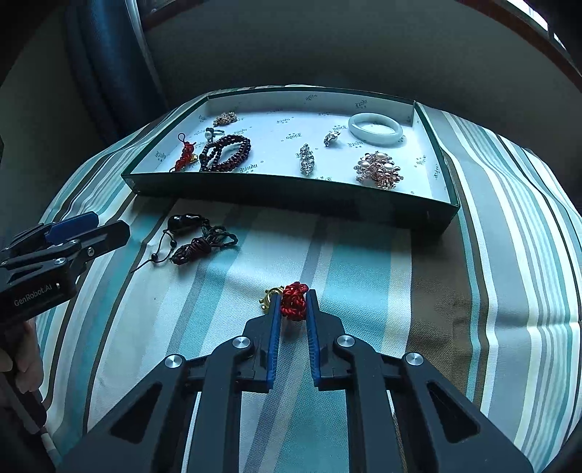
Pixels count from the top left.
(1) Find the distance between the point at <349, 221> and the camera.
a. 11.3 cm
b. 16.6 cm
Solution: b
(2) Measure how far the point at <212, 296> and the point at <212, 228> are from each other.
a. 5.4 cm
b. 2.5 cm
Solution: a
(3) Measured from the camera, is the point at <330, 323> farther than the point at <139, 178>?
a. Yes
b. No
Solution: b
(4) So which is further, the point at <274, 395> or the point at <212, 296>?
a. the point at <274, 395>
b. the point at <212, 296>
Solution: b
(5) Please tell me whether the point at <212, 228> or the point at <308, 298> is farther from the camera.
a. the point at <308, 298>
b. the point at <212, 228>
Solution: b
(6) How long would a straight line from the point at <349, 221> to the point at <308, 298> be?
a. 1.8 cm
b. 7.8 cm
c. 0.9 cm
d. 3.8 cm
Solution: b
